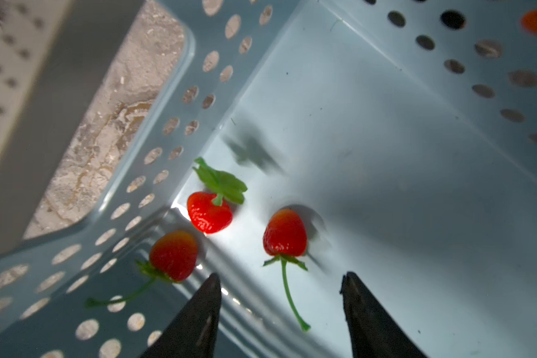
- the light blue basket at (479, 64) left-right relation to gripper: right
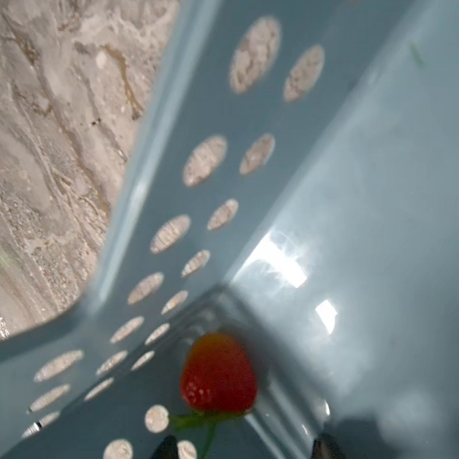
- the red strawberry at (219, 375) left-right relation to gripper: left
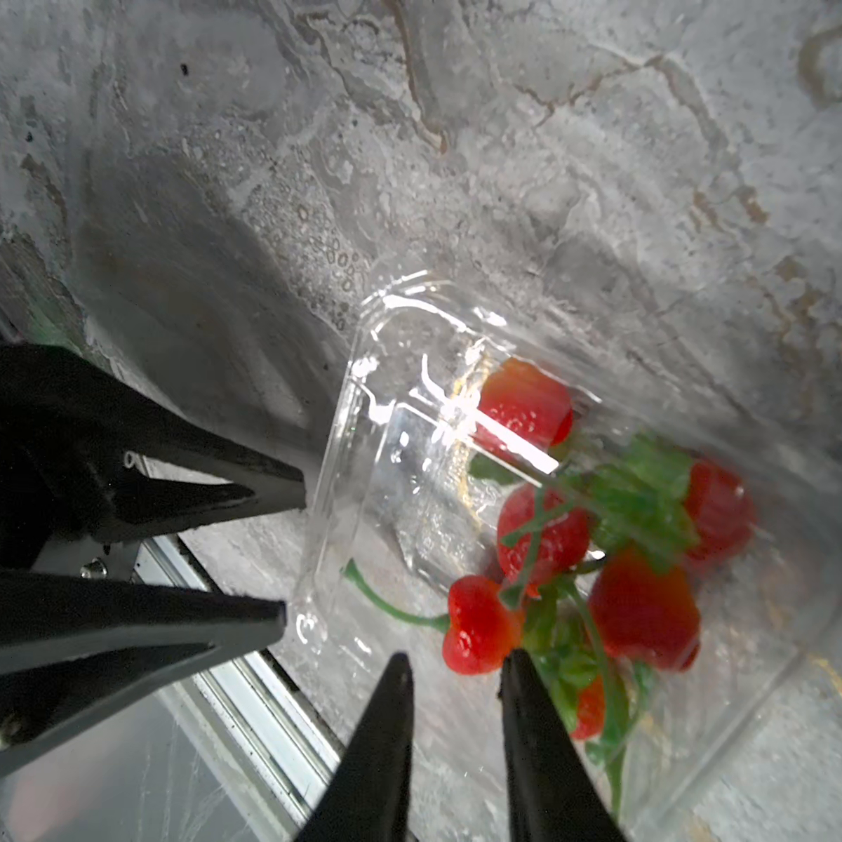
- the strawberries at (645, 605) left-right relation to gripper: right
